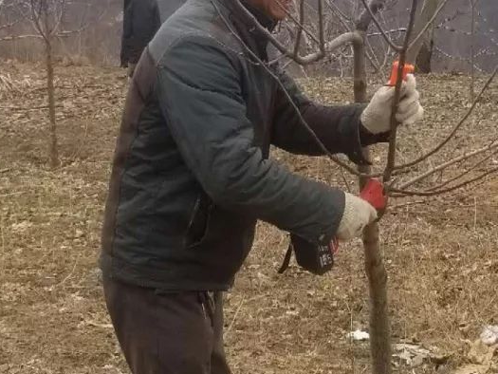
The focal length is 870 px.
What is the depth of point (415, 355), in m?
4.043
